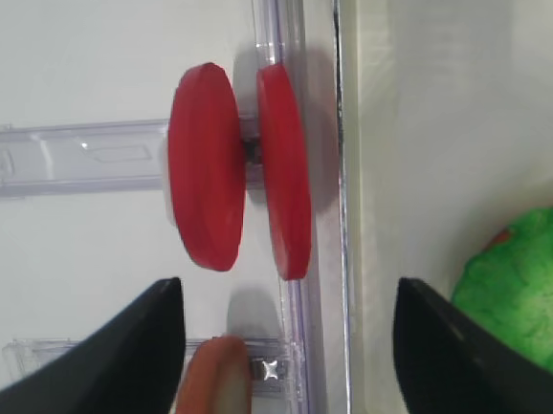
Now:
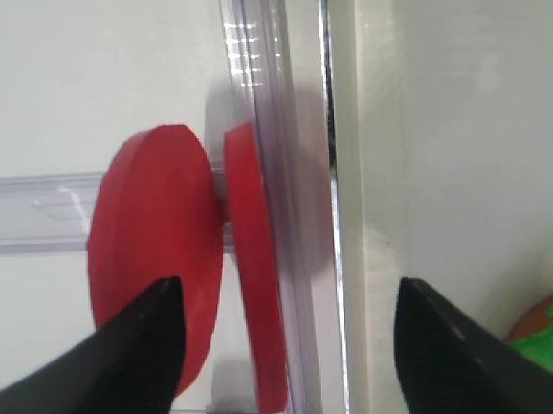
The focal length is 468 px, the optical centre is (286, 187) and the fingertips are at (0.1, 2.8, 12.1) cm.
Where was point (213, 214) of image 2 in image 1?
[239, 154]
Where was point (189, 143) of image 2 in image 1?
[226, 87]
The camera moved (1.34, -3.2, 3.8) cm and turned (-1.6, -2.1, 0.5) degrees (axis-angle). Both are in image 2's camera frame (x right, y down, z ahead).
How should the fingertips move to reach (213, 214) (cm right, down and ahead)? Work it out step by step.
Match in image 1: (239, 154)
Lens distortion: small
Without the rotation = (239, 154) rotated by (1.6, 2.1, -0.5) degrees = (256, 141)
Disparity in y = 141 - 214 = -73 px
Pixels from centre = 141 - 187 = -46 px
Depth = (focal length * move down - pixels from centre * move ahead) / disparity = (468 * (-3.2) - (-46) * 3.8) / (-73) = (-1497.6 - (-174.8)) / (-73) = -1322.8 / (-73) = 18.1 cm
Right of the camera = (x - centre x) * depth / focal length = (213 - 286) * 18.1 / 468 = -2.8 cm
Down from the camera = (y - centre y) * depth / focal length = (214 - 187) * 18.1 / 468 = 1.0 cm
Offset = (right, down, depth) - fingertips = (-2.8, 1.0, 18.1) - (0.1, 2.8, 12.1) = (-2.9, -1.8, 6.0) cm
If I closed now, would that point be between the fingertips? no
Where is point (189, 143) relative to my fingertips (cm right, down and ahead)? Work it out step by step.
Match in image 1: (226, 87)
Lens distortion: small
Without the rotation = (226, 87) rotated by (1.6, 2.1, -0.5) degrees = (242, 74)
Disparity in y = 74 - 143 = -69 px
Pixels from centre = 74 - 187 = -113 px
Depth = (focal length * move down - pixels from centre * move ahead) / disparity = (468 * (-3.2) - (-113) * 3.8) / (-69) = (-1497.6 - (-429.4)) / (-69) = -1068.2 / (-69) = 15.5 cm
Right of the camera = (x - centre x) * depth / focal length = (189 - 286) * 15.5 / 468 = -3.2 cm
Down from the camera = (y - centre y) * depth / focal length = (143 - 187) * 15.5 / 468 = -1.5 cm
Offset = (right, down, depth) - fingertips = (-3.2, -1.5, 15.5) - (0.1, 2.8, 12.1) = (-3.3, -4.3, 3.4) cm
If I closed now, would that point be between the fingertips? no
